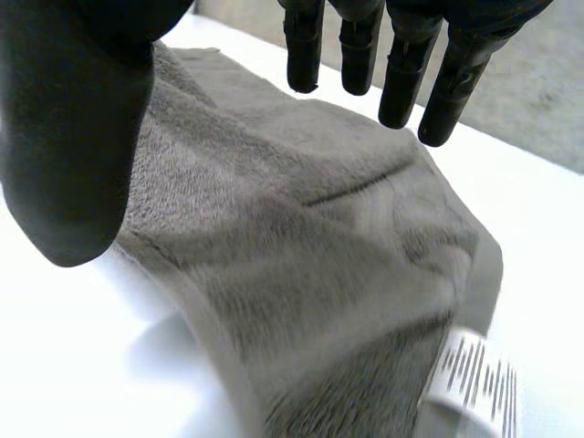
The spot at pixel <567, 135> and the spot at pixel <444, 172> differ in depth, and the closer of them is the spot at pixel <444, 172>.
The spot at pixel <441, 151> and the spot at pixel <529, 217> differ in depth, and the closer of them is the spot at pixel <529, 217>.
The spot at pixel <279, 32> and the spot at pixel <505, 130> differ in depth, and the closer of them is the spot at pixel <505, 130>.
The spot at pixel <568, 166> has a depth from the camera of 52 centimeters.
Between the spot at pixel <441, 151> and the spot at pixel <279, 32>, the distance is 46 centimeters.
